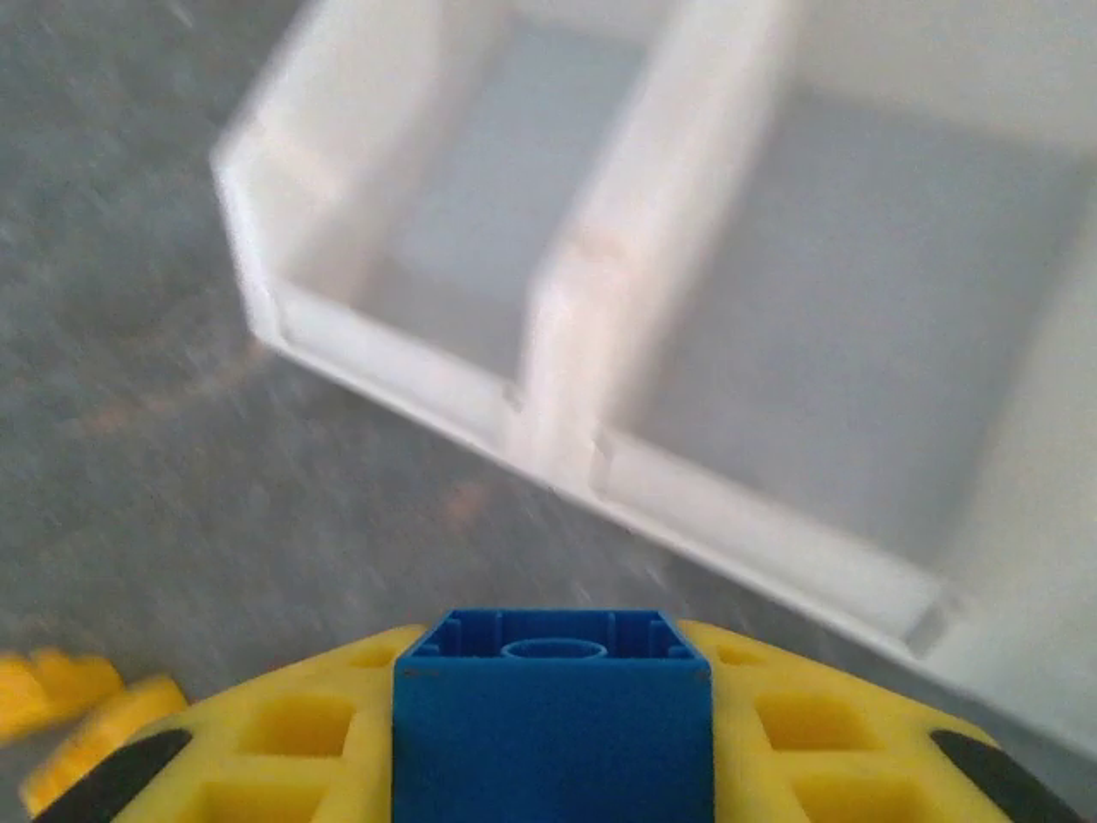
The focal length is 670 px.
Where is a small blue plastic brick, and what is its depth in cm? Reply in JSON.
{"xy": [535, 715], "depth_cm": 6.6}
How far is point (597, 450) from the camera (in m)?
0.181
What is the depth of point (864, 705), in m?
0.067
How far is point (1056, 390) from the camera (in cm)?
17.1
